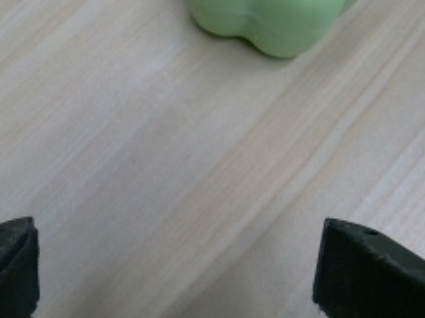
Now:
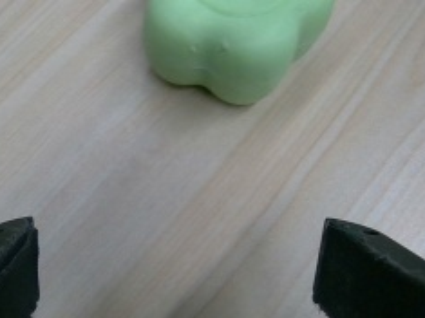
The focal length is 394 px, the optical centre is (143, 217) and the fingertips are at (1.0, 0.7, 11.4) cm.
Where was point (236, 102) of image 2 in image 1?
[278, 54]
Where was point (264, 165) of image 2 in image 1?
[300, 124]
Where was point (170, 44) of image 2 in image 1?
out of view
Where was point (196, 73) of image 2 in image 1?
[240, 20]
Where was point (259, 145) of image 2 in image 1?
[299, 100]
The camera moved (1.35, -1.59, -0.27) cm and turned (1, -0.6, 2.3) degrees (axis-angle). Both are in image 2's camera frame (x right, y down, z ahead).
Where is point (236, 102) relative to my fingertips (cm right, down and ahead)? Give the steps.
Same point in image 1: (278, 54)
Lens distortion: small
With the camera's turn undone = (278, 54) rotated by (-1, 0.6, -2.3) degrees = (275, 56)
Disparity in y = 56 - 102 = -46 px
Pixels from centre = 56 - 217 = -161 px
Depth = (focal length * move down - pixels from centre * move ahead) / disparity = (394 * (-1.59) - (-161) * (-0.27)) / (-46) = (-626.46 - 43.47) / (-46) = -669.93 / (-46) = 14.6 cm
Right of the camera = (x - centre x) * depth / focal length = (236 - 143) * 14.6 / 394 = 3.4 cm
Down from the camera = (y - centre y) * depth / focal length = (102 - 217) * 14.6 / 394 = -4.3 cm
Offset = (right, down, depth) - fingertips = (3.4, -4.3, 14.6) - (1.0, 0.7, 11.4) = (2.4, -5.0, 3.2) cm
Between the fingers? no
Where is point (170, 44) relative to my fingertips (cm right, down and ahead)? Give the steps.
Same point in image 1: out of view, so can't triangulate
Depth ≈ 12.5 cm
Right of the camera = (x - centre x) * depth / focal length = (170 - 143) * 12.5 / 394 = 0.9 cm
Down from the camera = (y - centre y) * depth / focal length = (44 - 217) * 12.5 / 394 = -5.5 cm
Offset = (right, down, depth) - fingertips = (0.9, -5.5, 12.5) - (1.0, 0.7, 11.4) = (-0.1, -6.2, 1.1) cm
Between the fingers? no
